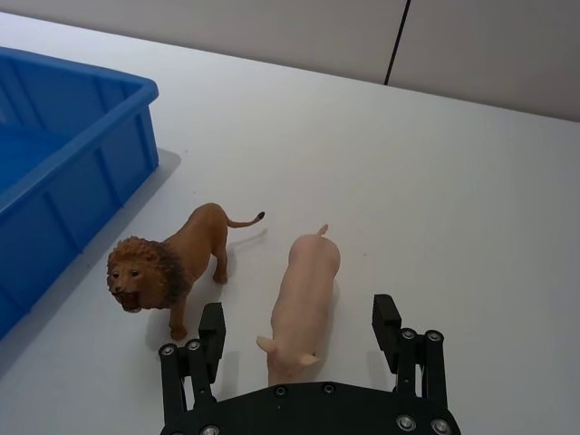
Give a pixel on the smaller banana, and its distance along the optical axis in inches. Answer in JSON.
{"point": null, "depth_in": null}
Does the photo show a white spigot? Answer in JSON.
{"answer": false}
In terms of distance from the camera, does the surface at <209, 213> exceed the surface at <293, 403>? Answer in JSON.
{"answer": true}
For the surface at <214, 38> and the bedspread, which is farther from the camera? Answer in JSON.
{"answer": null}
